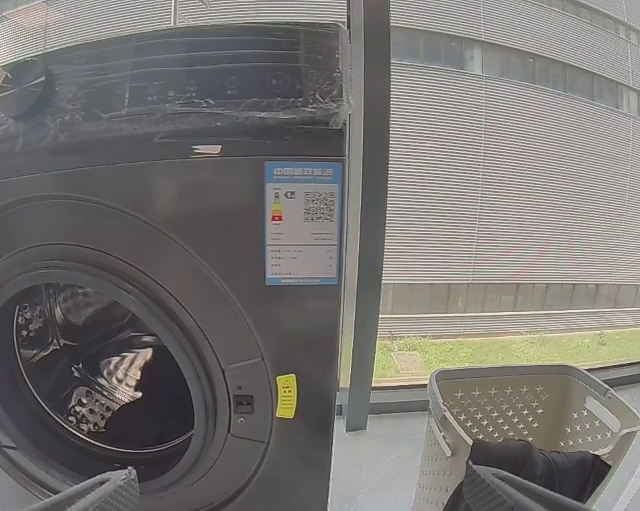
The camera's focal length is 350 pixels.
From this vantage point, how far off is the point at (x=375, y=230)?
86 cm
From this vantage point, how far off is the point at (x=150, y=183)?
29 cm
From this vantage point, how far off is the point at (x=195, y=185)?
29 cm
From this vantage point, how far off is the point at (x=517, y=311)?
111 cm
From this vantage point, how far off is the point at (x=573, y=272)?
110 cm
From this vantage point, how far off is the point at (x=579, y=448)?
59 cm
